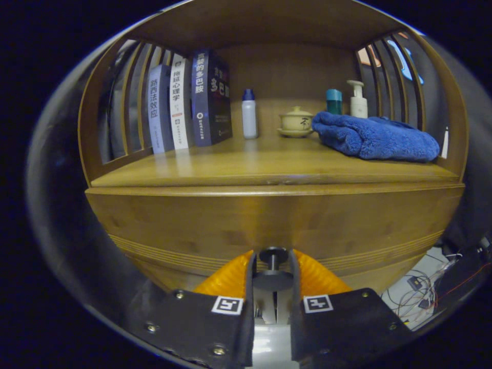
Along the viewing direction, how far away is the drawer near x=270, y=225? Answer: approx. 125 millimetres
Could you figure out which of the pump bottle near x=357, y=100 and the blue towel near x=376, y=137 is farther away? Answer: the pump bottle
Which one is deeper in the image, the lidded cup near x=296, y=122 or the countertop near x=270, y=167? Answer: the lidded cup
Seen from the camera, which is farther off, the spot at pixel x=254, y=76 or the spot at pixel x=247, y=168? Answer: the spot at pixel x=254, y=76
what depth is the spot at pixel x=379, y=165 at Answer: approx. 131 millimetres
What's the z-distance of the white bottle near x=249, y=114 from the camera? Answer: approx. 344 millimetres
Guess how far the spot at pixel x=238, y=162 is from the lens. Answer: approx. 172 millimetres
